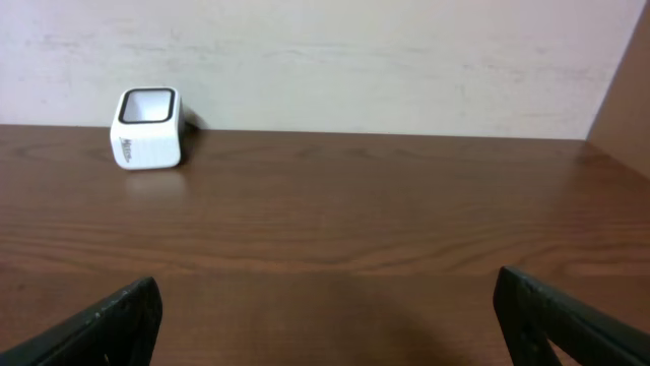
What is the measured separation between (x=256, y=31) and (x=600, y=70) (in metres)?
0.59

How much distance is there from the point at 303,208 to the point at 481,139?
1.297ft

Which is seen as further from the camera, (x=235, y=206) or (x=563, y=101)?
(x=563, y=101)

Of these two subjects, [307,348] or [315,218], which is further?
[315,218]

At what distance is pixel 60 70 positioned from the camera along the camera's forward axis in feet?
1.82

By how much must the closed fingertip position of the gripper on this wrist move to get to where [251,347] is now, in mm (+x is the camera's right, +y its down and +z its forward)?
(-54, 92, 156)

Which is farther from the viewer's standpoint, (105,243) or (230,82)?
(230,82)

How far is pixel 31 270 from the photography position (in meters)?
0.31

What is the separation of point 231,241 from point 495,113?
516mm

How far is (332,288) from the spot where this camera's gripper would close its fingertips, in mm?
217

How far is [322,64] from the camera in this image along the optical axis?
1.818 feet

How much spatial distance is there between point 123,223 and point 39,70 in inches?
15.47

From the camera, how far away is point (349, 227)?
379mm

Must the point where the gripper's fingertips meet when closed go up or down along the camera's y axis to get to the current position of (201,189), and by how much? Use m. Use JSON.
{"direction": "up", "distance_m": 0.024}

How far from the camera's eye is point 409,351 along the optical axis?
25.3 cm

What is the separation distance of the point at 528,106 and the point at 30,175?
80.0cm

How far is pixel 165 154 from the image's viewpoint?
46.6cm

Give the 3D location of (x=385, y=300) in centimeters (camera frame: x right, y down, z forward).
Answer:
(5.6, 10.6, 29.3)

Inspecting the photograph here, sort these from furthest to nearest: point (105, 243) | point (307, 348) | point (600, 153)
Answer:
1. point (600, 153)
2. point (105, 243)
3. point (307, 348)

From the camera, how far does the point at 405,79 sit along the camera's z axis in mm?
568

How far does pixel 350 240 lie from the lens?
1.182 feet

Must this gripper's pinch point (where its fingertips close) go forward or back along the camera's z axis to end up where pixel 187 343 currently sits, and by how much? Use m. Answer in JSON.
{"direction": "forward", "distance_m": 0.157}

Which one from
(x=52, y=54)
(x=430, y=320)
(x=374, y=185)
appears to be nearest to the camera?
(x=430, y=320)

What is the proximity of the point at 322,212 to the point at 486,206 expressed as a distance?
8.42 inches

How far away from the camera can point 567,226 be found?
1.294ft

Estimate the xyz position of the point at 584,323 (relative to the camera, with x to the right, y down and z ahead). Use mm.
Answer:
(52, 28, 65)

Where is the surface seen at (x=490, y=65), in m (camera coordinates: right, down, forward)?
(0.285, -0.197, 0.556)
